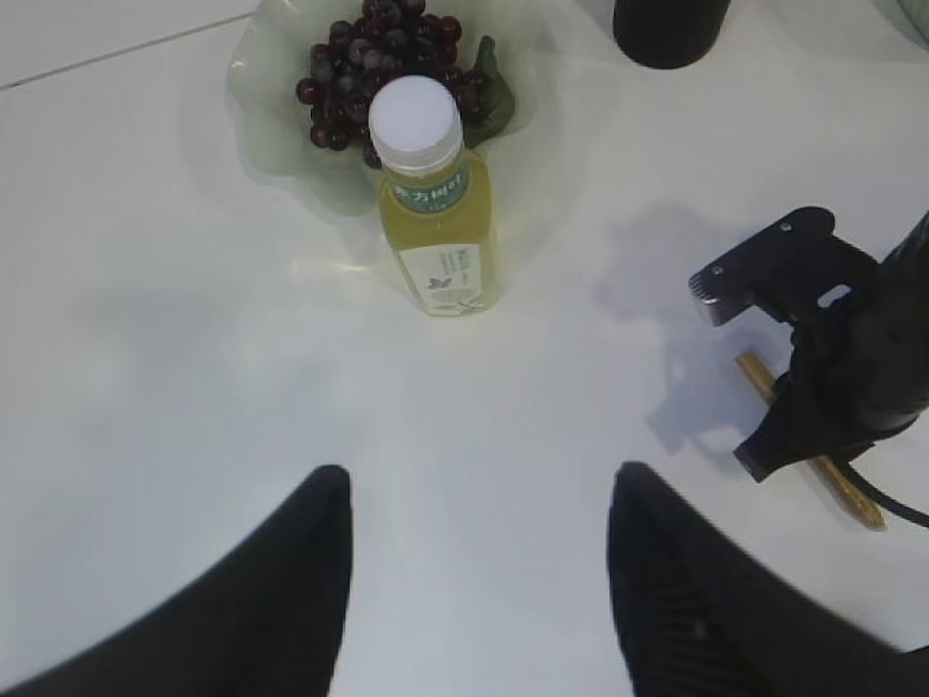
the bottle @ (x=437, y=199) distance from fingertips - 24.4 cm
